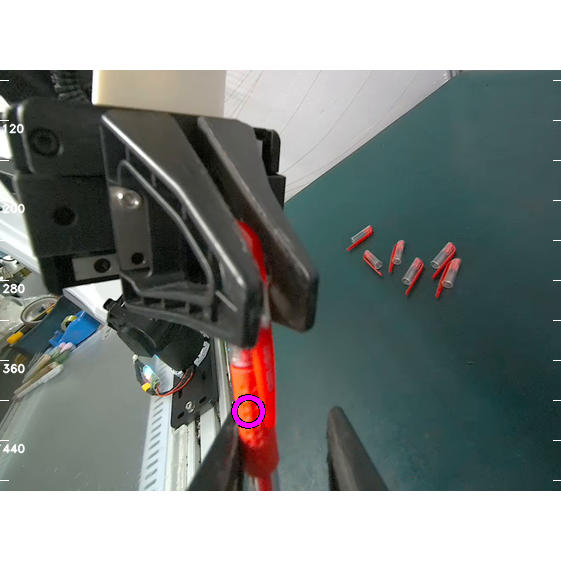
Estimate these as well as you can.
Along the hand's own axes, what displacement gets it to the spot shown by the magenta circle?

Left 0.9 cm, up 2.0 cm, back 1.1 cm.

